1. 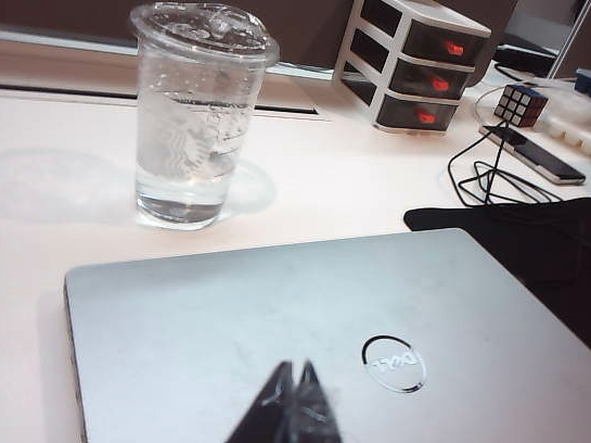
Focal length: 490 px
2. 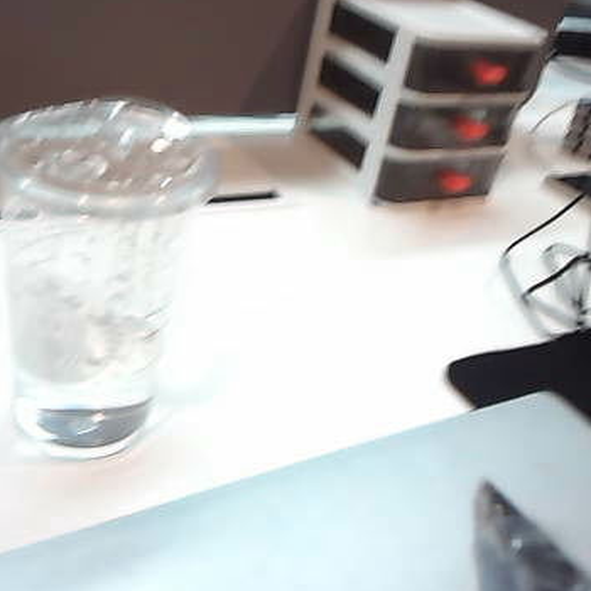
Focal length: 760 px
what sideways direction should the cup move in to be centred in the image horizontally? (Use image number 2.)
Right
